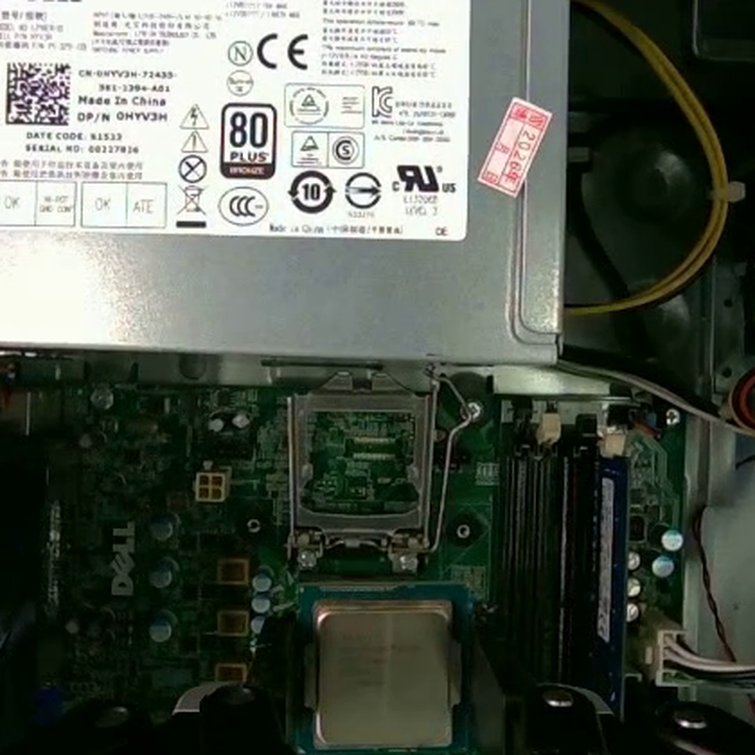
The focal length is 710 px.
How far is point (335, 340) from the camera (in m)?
0.114
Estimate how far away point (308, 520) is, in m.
0.251
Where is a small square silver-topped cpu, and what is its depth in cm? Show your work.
Position in the image: (385, 666)
Edge pixels: (385, 603), (385, 746)
Apparent size = 746 − 603 = 143 px
Physical size ≈ 3.2 cm
Depth = focal length × physical size / apparent size = 710 × 3.2 / 143 = 15.9 cm
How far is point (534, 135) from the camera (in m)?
0.115
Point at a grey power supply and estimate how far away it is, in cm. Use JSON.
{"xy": [186, 139], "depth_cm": 11.3}
